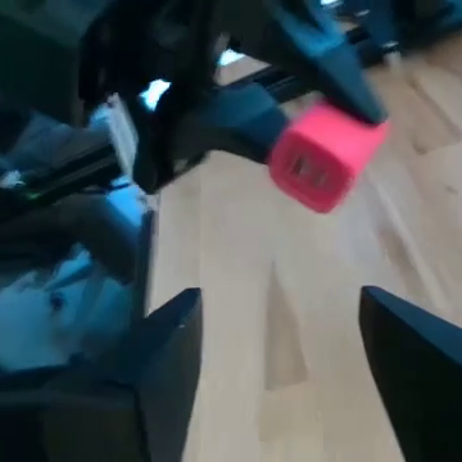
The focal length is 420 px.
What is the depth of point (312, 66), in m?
0.158
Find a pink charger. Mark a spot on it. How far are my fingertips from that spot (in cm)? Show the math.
Where the fingertips would meet: at (290, 301), depth ≈ 10.9 cm
Pink charger: at (327, 145), depth ≈ 15.2 cm
Forward = object depth − fingertip depth = 15.2 − 10.9 = 4.3 cm
Right of the fingertips ≈ 1.8 cm
Down from the fingertips ≈ -4.9 cm
Distance = √(forward² + right² + down²) = √(4.3² + 1.8² + (-4.9)²) = 6.8 cm
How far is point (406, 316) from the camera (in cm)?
8.6
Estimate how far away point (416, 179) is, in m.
0.358
